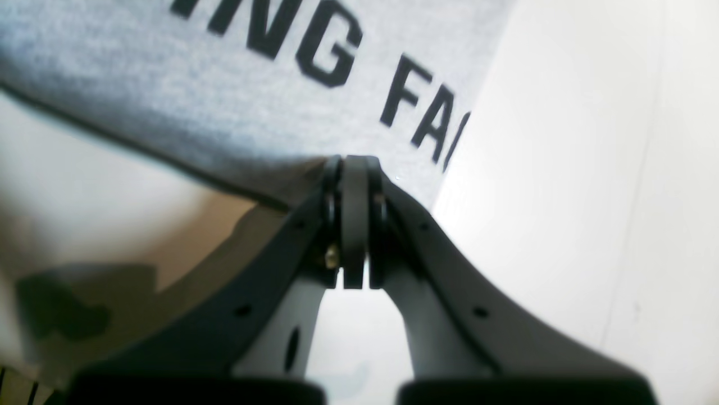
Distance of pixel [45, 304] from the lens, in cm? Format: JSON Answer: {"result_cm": 10.9}
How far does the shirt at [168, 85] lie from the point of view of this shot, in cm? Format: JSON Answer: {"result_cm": 11.2}
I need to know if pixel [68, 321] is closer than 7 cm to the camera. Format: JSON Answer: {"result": false}
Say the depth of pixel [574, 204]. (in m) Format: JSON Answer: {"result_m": 0.218}
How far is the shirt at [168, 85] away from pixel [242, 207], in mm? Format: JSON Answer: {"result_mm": 54}
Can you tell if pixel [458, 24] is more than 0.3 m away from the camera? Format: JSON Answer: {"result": false}
